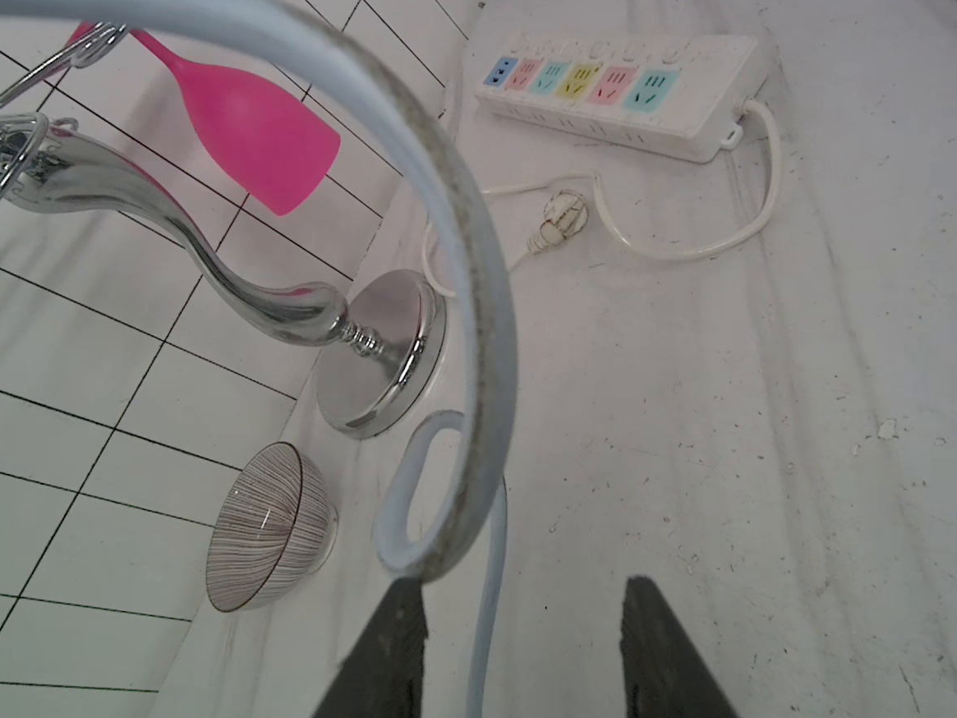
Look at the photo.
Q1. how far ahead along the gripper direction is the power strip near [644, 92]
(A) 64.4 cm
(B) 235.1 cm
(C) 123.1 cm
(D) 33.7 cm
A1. (D)

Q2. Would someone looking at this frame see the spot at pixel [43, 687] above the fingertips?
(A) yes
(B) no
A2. (B)

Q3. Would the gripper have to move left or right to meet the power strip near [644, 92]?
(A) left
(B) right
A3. (B)

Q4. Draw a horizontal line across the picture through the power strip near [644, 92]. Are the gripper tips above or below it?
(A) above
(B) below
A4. (B)

